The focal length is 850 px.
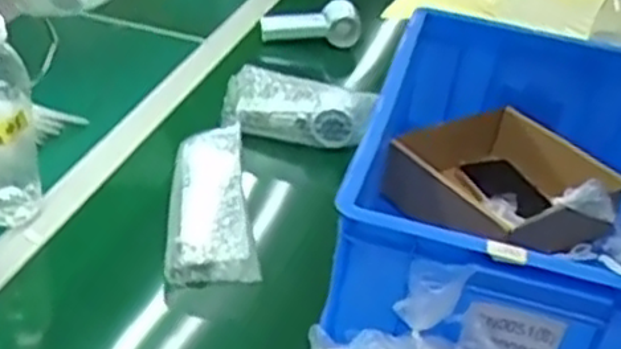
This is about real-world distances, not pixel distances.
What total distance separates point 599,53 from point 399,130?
10.17 inches

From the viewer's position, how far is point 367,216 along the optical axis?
69.5 centimetres

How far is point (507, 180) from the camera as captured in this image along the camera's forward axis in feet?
3.401

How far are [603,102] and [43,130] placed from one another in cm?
67.4

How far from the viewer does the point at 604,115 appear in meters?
1.050

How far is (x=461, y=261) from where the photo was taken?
68.2 cm

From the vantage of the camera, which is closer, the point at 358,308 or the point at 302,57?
the point at 358,308

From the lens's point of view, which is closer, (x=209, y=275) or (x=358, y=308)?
(x=358, y=308)

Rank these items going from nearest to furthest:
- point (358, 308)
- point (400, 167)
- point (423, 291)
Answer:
1. point (423, 291)
2. point (358, 308)
3. point (400, 167)

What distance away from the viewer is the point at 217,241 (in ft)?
2.749

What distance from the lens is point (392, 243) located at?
0.708 metres

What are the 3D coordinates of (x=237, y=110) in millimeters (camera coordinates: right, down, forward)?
(-92, -81, 1077)

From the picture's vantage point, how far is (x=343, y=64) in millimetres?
1364

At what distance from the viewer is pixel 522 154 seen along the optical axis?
1.043 meters

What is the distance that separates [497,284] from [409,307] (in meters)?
0.072

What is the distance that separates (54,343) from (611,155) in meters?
0.728

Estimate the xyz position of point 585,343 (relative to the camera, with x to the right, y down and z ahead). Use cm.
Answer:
(22.9, 14.1, 71.8)

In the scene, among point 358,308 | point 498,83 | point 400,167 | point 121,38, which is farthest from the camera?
point 121,38

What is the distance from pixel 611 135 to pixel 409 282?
0.488m

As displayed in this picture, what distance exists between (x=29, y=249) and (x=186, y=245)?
0.547 feet

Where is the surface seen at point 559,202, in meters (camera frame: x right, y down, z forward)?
(0.252, 0.029, 0.881)

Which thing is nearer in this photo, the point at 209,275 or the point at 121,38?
the point at 209,275

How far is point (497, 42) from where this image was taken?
1011mm
